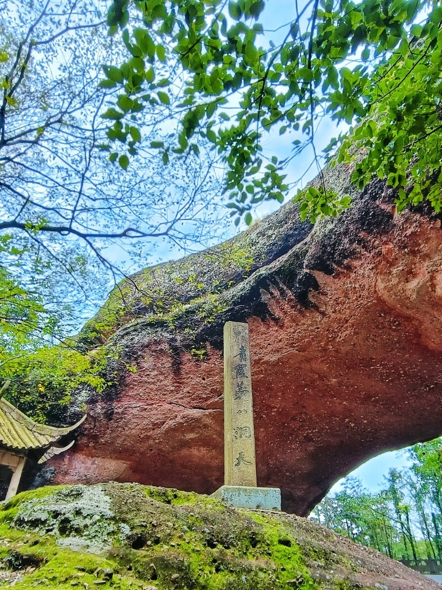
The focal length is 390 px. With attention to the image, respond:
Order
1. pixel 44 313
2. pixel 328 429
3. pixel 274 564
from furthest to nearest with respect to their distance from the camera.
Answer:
1. pixel 328 429
2. pixel 44 313
3. pixel 274 564

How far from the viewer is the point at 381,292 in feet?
25.8

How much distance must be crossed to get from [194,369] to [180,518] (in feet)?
22.4

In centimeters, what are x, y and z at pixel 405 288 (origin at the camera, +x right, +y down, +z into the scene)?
(357, -12, 752)

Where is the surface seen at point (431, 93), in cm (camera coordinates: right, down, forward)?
(167, -157, 315)

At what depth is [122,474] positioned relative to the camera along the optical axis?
10.0 m

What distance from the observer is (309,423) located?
980 centimetres

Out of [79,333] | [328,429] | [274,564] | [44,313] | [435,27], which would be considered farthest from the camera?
[328,429]

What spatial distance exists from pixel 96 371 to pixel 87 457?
2790mm

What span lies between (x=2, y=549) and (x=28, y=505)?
477mm

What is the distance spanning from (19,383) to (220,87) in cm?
942

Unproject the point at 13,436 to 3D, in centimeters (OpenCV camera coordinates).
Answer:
(-386, 264, 733)

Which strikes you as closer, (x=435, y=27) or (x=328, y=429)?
(x=435, y=27)

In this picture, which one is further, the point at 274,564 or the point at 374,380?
the point at 374,380

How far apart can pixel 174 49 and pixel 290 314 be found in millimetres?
7195

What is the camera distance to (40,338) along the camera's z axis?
556cm

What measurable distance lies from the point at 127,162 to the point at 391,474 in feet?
110

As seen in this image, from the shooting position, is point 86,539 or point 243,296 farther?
point 243,296

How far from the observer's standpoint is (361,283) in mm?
8112

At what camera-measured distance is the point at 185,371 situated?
10228mm

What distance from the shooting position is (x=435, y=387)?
28.0 ft

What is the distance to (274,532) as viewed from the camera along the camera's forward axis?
3.58 metres

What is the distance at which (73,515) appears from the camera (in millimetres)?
3105
